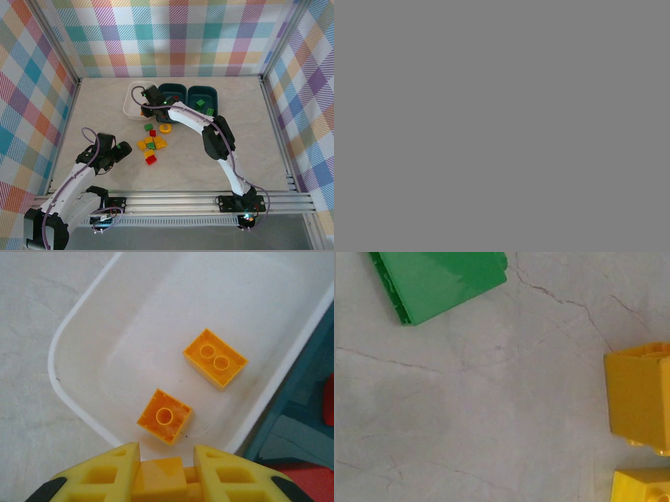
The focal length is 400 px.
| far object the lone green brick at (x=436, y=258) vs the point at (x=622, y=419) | The point at (x=622, y=419). |
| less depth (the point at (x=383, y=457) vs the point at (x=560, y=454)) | The point at (x=383, y=457). |
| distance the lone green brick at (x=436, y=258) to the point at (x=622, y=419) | 4.3 inches. |
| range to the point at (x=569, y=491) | 7.3 inches. |
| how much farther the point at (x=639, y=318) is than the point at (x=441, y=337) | 1.8 inches. |
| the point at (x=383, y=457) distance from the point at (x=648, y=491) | 4.6 inches. |
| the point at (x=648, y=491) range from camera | 7.1 inches. |
